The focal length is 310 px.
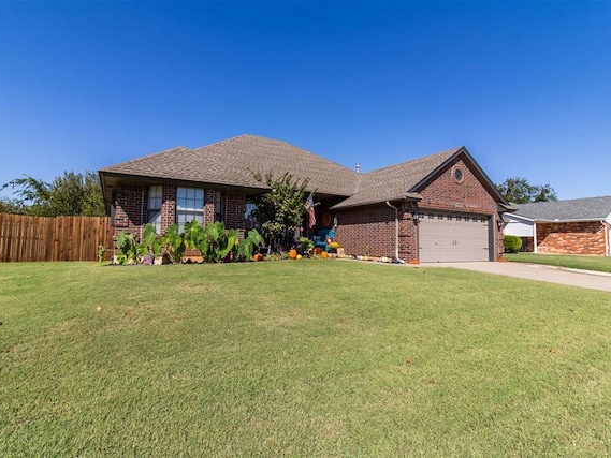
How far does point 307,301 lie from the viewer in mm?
5420

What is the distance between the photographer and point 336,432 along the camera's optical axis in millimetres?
2198

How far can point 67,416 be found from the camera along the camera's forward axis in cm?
215

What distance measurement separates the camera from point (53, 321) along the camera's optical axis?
392cm

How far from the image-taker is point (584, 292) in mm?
7307

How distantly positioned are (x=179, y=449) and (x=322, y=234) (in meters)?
15.7

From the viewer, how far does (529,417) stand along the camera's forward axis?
8.32 feet

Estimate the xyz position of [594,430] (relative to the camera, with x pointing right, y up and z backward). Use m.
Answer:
(2.18, -1.53, -2.44)

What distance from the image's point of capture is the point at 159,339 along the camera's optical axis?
3549 millimetres

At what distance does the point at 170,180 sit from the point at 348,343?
9.74 meters

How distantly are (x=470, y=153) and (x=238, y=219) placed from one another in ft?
38.3

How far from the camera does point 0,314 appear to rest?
4144 mm

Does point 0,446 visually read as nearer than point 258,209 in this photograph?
Yes

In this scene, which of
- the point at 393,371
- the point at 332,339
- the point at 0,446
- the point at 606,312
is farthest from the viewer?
the point at 606,312

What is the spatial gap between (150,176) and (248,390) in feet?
33.0

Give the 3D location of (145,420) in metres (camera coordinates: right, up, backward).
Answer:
(-1.15, -1.37, -2.17)

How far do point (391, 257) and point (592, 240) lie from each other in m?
21.8

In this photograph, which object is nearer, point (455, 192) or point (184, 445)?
point (184, 445)

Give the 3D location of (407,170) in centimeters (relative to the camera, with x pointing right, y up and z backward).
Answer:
(519, 302, -1611)

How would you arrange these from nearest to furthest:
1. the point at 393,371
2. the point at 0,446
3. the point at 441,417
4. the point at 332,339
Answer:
1. the point at 0,446
2. the point at 441,417
3. the point at 393,371
4. the point at 332,339

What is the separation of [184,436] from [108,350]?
67.6 inches

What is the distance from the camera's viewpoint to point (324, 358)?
3.30 metres

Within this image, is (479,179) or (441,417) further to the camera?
(479,179)
